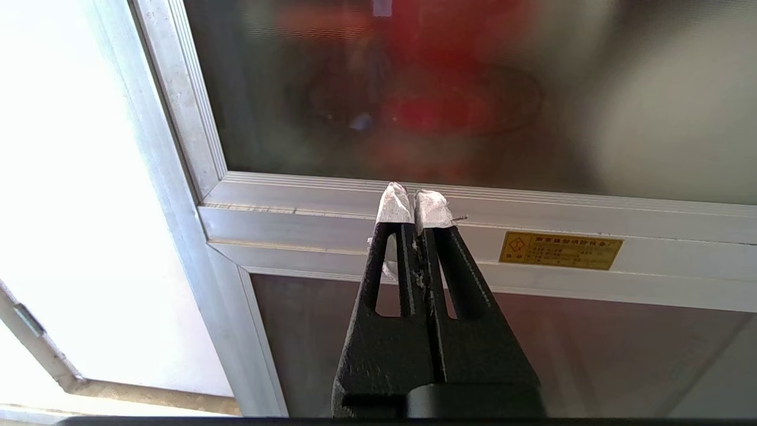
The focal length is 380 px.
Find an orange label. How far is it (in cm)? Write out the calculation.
Location: (559, 251)
Edges: (502, 246), (618, 254)
Span in the image = √((618 − 502)² + (254 − 246)²) = 116 px
Actual span ≈ 9.7 cm
Depth = focal length × actual span / span in the image = 380 × 9.7 / 116 = 31.8 cm
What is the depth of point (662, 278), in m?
0.326
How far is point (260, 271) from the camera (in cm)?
36.5
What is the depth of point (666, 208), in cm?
30.5
